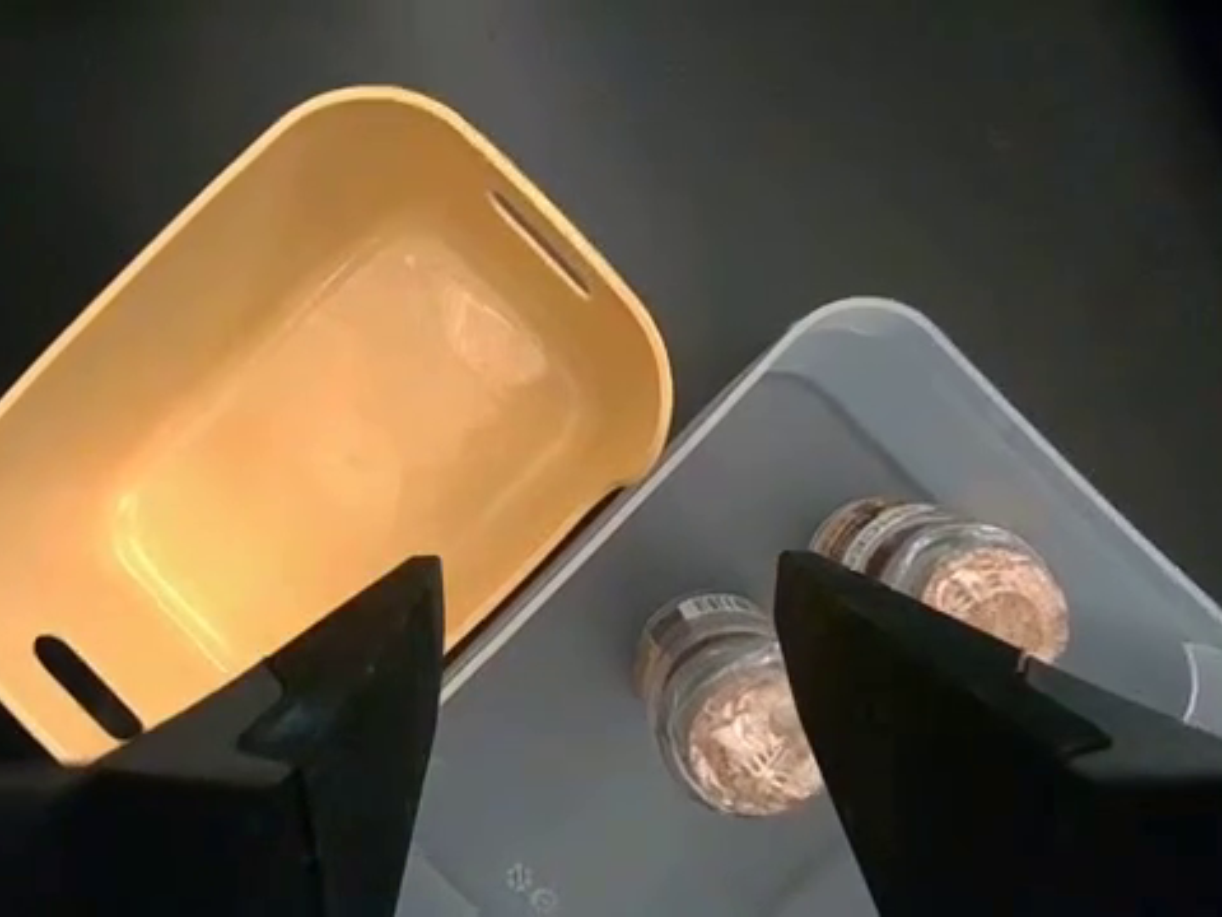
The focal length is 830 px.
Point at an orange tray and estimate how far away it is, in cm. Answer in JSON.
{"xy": [296, 436], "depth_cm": 23.3}
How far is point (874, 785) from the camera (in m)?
0.082
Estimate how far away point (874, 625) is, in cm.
8.3
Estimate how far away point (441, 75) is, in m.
0.230
